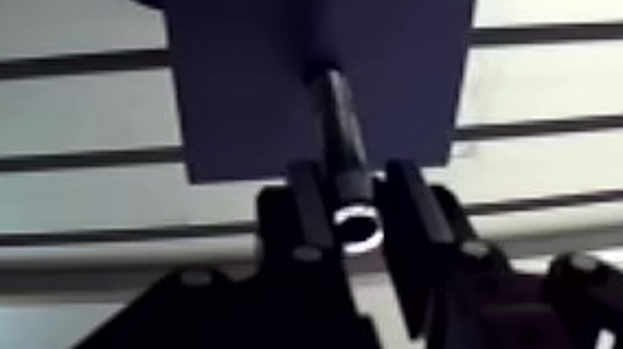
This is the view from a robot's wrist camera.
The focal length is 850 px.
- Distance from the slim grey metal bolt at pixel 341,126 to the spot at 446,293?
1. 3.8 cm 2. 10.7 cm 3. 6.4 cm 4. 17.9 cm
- 3. 6.4 cm
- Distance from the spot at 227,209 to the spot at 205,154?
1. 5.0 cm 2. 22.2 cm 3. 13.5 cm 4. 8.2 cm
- 3. 13.5 cm
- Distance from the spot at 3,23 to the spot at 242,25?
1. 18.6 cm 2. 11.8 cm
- 2. 11.8 cm
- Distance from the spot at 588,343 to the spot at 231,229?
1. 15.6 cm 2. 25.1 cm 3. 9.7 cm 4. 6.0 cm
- 2. 25.1 cm
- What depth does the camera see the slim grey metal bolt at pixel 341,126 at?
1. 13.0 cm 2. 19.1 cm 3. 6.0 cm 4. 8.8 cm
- 2. 19.1 cm
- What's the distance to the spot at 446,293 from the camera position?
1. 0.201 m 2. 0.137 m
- 2. 0.137 m
